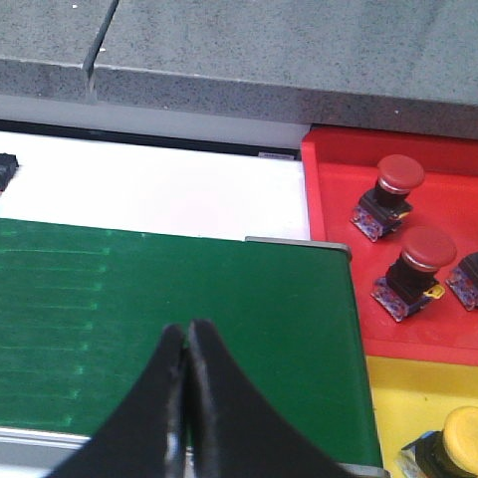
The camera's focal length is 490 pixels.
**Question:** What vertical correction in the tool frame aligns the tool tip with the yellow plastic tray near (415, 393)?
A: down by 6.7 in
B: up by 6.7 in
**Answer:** A

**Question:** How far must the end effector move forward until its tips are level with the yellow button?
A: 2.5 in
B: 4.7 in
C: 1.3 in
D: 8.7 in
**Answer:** B

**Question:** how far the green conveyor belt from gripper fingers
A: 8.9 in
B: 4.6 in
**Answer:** A

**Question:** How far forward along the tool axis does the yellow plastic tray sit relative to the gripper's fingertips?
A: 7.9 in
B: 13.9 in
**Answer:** A

